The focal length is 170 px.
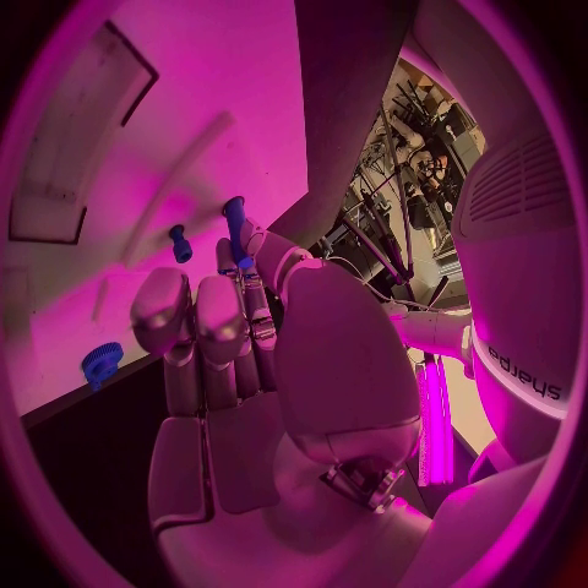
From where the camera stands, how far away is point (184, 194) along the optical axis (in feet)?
0.284

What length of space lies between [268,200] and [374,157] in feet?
9.043

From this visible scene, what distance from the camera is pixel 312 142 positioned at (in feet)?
0.457

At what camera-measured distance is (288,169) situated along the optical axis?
15.1cm

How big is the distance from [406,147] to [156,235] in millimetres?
2426

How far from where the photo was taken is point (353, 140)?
176 millimetres

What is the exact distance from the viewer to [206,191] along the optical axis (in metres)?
0.100

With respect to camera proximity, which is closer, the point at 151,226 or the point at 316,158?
the point at 151,226

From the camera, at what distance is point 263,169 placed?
126 mm

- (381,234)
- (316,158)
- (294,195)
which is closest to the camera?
(316,158)

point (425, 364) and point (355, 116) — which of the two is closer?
point (355, 116)

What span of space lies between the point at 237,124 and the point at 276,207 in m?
0.125

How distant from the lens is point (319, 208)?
330mm

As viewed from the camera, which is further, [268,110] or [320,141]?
[320,141]

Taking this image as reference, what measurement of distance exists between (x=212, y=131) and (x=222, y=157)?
1.8 cm

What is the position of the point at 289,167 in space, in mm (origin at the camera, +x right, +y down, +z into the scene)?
(0, -103, 149)

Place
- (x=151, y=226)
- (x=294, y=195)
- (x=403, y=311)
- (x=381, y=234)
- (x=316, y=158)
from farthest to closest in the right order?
(x=381, y=234)
(x=403, y=311)
(x=294, y=195)
(x=316, y=158)
(x=151, y=226)

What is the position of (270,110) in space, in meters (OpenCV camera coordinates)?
(-0.013, -0.095, 0.082)

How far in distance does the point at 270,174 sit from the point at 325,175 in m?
0.122

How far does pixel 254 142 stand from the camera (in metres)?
0.096

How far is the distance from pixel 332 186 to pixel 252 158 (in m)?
0.213

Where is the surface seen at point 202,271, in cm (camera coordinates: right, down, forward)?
(-10.7, -2.2, 18.7)

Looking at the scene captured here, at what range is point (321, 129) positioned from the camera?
0.128 metres
